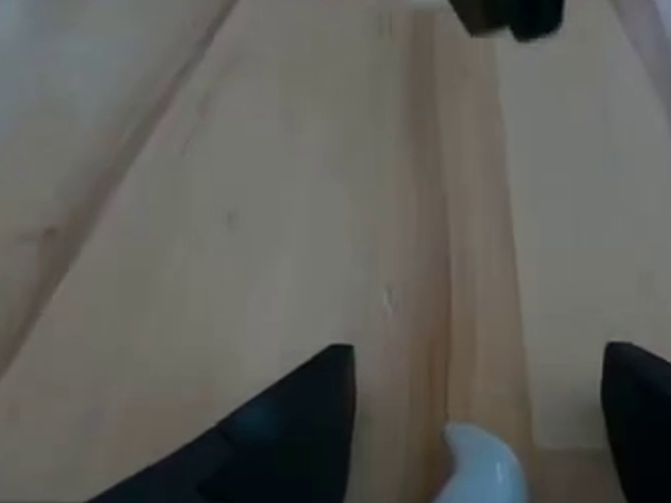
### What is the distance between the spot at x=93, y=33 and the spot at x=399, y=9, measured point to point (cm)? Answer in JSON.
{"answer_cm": 10.4}

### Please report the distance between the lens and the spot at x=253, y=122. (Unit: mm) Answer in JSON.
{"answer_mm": 180}

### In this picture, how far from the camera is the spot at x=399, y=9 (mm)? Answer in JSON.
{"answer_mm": 230}

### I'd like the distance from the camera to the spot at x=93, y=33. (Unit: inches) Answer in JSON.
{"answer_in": 9.1}

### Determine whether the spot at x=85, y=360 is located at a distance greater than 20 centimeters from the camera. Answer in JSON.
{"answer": false}

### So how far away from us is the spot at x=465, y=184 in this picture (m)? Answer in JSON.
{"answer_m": 0.151}

